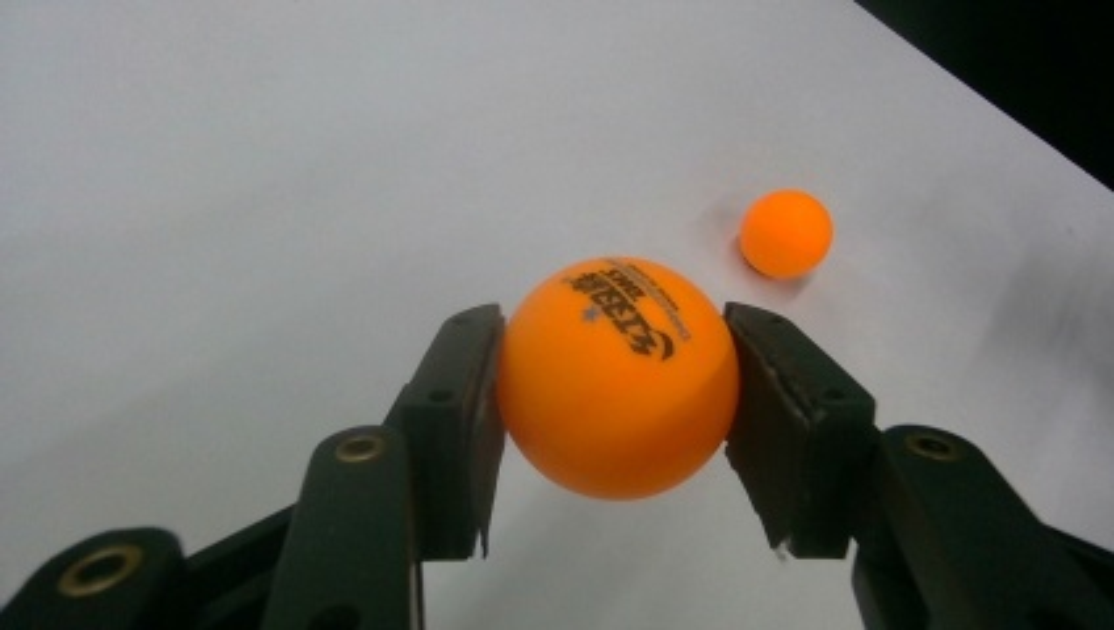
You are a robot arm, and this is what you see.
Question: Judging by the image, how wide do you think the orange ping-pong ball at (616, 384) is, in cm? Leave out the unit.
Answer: 3.3

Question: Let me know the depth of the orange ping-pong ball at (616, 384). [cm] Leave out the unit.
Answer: 6.9

